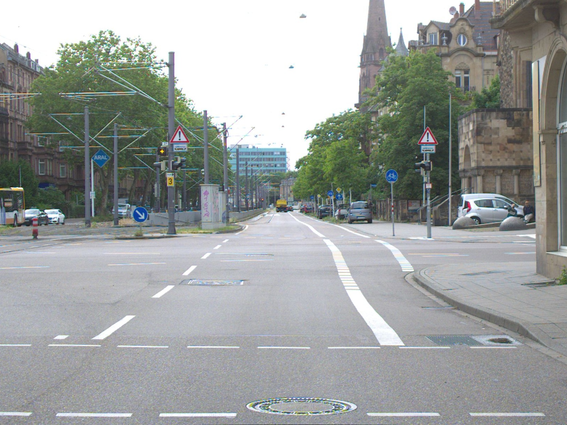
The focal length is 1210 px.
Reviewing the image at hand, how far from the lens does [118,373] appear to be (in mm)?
10406

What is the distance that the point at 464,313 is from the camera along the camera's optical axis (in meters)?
17.3

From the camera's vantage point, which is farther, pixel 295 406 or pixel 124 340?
pixel 124 340

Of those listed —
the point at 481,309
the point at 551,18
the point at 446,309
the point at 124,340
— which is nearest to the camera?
the point at 124,340

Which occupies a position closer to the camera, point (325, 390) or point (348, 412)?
point (348, 412)

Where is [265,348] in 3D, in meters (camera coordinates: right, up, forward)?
(-0.18, -1.37, 12.31)

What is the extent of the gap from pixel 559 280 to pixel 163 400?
13.0 meters

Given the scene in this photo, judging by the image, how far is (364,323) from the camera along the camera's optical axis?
15187mm

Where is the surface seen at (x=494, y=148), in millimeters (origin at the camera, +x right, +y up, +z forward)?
(12488, 3746, 71784)

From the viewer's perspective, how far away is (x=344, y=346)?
41.0 ft

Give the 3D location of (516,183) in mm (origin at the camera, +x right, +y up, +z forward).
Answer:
(13871, 1719, 72182)

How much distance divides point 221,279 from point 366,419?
15300mm

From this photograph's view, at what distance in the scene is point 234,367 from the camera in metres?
10.8

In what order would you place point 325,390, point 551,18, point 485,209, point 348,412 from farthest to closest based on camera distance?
point 485,209
point 551,18
point 325,390
point 348,412

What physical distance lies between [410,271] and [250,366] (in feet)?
51.1

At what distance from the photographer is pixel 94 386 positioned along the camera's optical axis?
964cm

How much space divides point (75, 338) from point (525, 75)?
68.7 metres

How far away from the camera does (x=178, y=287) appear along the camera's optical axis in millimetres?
21377

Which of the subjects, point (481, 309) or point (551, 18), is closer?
point (481, 309)

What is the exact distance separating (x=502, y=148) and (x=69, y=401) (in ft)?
212

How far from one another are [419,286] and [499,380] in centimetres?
1228

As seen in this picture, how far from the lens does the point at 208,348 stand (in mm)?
12238

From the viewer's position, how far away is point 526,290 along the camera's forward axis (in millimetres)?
19101
